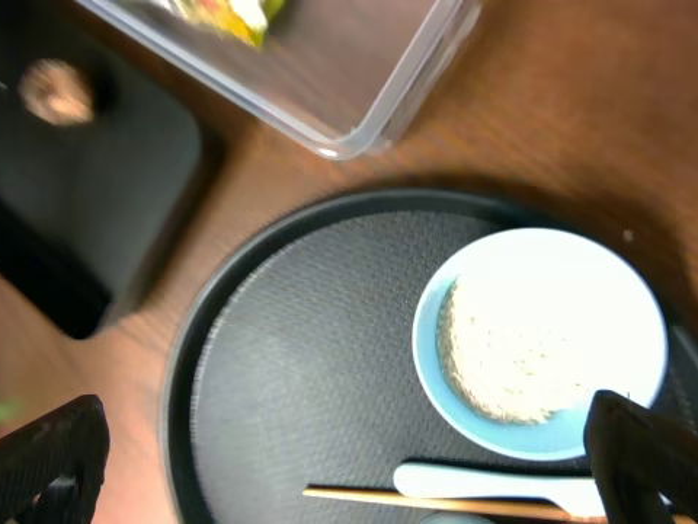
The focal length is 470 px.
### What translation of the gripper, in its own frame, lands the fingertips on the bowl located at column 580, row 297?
Right by 12.9 centimetres, down by 5.6 centimetres and forward by 15.7 centimetres.

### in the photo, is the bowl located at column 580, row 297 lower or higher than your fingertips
Higher.

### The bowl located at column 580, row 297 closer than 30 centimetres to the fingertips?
Yes.

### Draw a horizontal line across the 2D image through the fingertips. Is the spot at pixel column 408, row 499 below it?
Yes.

